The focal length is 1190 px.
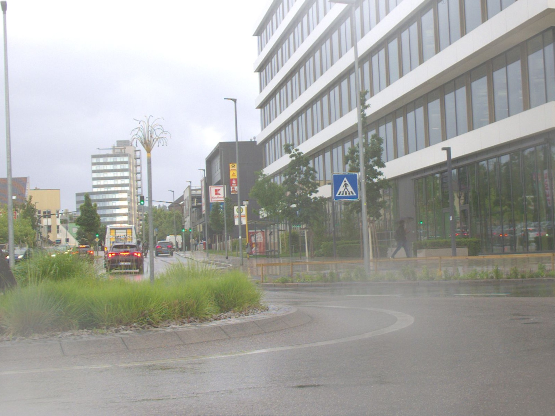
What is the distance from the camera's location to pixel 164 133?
17882mm

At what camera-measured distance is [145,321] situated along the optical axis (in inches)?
591

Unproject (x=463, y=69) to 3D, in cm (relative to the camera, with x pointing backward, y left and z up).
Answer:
(-5970, -935, 690)

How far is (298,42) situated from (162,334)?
2018cm

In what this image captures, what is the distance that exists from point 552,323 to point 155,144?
20.7ft

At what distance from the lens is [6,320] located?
14493 mm

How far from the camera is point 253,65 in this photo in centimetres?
3408

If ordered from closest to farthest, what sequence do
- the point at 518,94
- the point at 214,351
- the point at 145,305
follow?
the point at 214,351
the point at 145,305
the point at 518,94

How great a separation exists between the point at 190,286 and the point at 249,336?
1.53 m

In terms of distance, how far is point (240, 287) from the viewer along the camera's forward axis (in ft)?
57.4

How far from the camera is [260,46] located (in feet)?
112

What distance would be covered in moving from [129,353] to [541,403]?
19.7 ft

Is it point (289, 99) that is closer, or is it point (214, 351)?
point (214, 351)

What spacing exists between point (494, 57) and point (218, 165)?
25.7 meters

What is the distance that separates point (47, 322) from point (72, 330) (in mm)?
388

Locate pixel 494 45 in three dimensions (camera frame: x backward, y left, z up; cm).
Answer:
(-5328, -973, 722)

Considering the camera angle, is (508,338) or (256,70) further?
(256,70)

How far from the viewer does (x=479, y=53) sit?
55.8 meters

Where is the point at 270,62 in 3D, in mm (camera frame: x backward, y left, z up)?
(-34319, 197, 4170)

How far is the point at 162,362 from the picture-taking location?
13018mm

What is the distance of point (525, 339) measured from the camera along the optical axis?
562 inches

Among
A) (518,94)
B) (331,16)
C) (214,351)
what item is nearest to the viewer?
(214,351)
